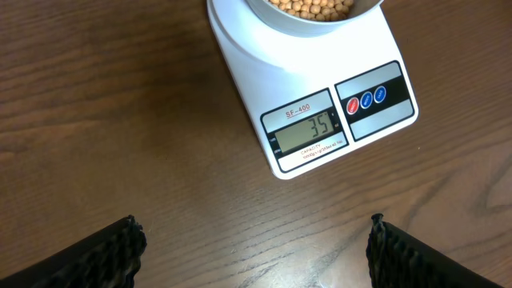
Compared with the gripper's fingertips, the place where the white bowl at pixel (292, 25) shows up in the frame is higher.
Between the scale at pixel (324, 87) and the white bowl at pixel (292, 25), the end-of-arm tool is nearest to the white bowl.
